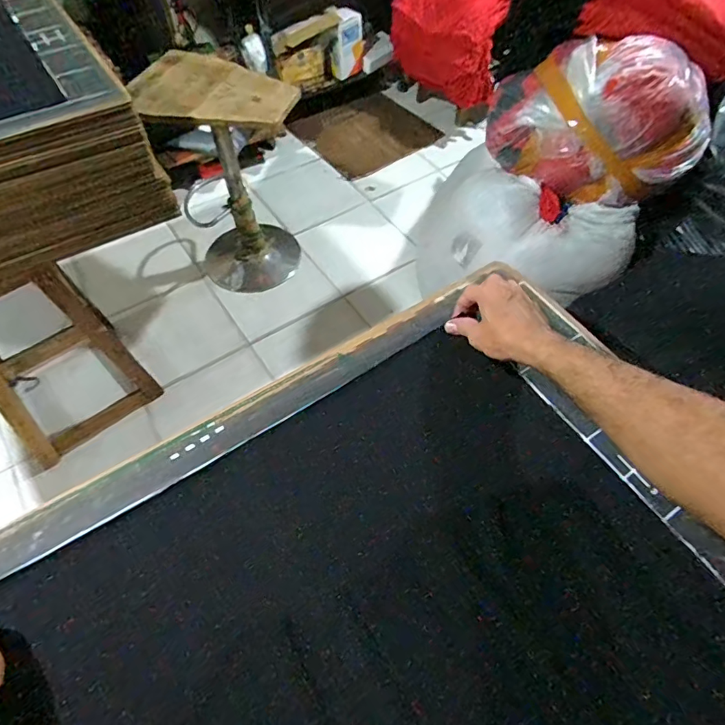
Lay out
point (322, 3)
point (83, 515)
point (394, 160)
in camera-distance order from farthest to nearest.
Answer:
point (394, 160)
point (322, 3)
point (83, 515)

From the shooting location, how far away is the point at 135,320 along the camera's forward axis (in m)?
1.933

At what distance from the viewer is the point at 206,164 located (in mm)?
2060

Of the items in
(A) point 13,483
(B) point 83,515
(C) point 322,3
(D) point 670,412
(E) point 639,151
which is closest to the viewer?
(D) point 670,412

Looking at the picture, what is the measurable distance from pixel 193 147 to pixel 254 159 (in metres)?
0.373

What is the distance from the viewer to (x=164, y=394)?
1.589 metres

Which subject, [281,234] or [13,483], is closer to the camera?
[13,483]

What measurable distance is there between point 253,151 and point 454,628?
2.317 m

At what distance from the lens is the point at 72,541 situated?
1.484 ft

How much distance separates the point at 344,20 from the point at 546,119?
151.8 cm

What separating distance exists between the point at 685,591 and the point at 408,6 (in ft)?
8.308

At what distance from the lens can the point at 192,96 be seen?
134.7cm

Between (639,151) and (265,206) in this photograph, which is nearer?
(639,151)

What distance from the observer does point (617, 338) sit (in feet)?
4.618

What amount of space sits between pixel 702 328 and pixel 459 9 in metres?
1.636

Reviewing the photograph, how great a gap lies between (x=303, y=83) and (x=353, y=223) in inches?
29.42

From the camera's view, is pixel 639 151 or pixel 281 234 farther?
pixel 281 234

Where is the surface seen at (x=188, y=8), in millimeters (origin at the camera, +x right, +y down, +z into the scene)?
(-688, -1400, 1924)

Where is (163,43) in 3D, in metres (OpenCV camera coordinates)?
(-0.854, -1.370, 2.084)

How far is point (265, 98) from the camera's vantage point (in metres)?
1.416

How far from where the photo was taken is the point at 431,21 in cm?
218.4

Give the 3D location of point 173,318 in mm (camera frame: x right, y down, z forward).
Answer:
(-669, -157, 1720)

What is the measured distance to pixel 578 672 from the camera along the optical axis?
0.450 m
